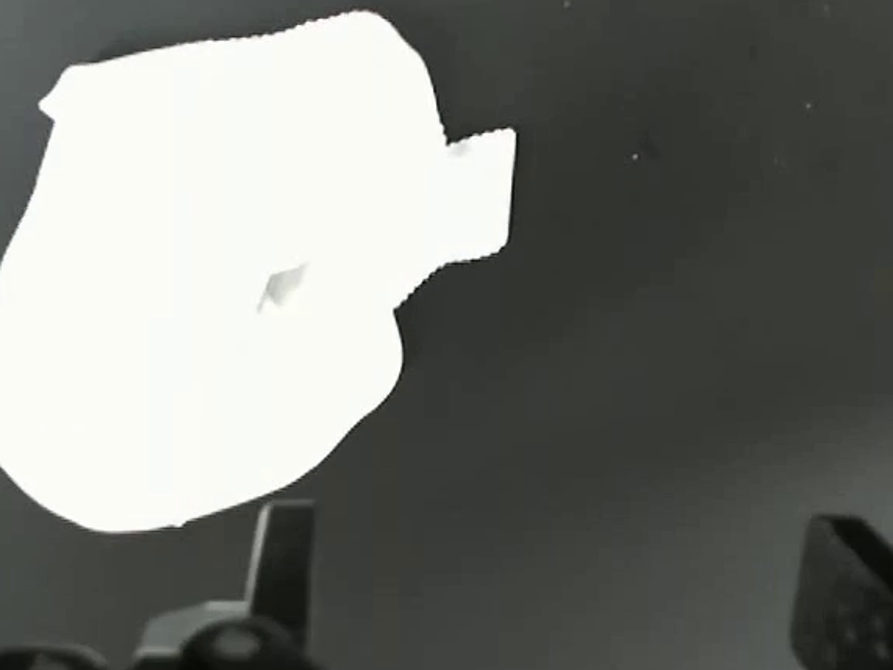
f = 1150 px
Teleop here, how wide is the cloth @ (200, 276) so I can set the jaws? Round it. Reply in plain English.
Around 13 cm, I'd say.

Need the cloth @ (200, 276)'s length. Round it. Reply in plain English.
Somewhere around 19 cm.

